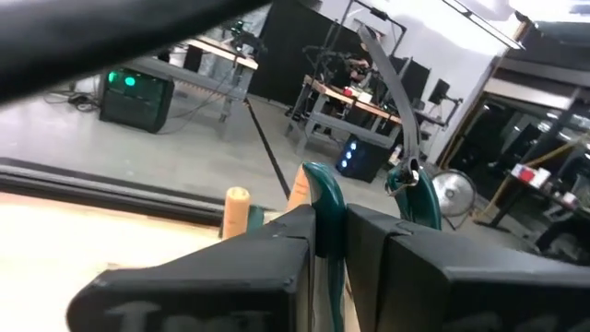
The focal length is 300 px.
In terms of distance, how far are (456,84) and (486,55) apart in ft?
2.222

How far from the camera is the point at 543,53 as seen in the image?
4.726 meters

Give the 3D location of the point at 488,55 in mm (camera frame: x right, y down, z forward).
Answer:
(3575, -2116, 5525)

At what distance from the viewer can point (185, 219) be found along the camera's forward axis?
443 millimetres

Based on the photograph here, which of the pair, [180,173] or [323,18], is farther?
[323,18]

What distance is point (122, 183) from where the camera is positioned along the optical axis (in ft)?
5.897

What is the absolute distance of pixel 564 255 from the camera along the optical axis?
3.518 metres

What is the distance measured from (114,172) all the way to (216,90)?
1.222 m

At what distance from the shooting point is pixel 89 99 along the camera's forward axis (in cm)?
253.8

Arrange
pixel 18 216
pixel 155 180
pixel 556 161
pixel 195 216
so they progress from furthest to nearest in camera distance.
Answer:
pixel 556 161, pixel 155 180, pixel 195 216, pixel 18 216

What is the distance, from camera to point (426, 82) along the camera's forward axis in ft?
19.287

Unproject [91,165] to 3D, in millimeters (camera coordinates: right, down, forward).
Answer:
(-1265, -22, 1827)

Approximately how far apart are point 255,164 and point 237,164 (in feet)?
0.683

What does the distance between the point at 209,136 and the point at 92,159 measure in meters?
1.170

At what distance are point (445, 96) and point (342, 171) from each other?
1899 mm

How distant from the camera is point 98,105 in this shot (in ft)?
8.250

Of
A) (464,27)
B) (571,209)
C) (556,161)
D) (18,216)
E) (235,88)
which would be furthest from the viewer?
(464,27)

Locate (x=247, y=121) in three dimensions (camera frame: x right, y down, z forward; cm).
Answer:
(-63.6, -61.6, 386.1)

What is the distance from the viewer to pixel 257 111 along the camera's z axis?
4486 millimetres

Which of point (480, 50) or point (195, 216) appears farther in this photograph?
point (480, 50)

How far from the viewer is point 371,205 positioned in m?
3.058

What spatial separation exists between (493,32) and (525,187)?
83.17 inches

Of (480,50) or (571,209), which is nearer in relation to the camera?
(571,209)
